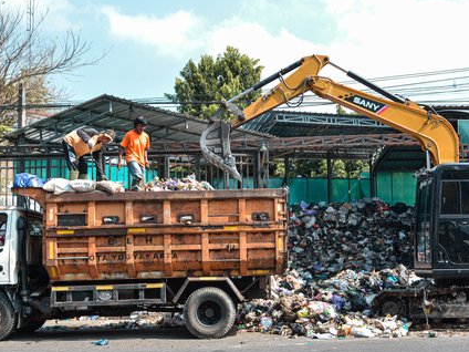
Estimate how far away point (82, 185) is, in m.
8.781
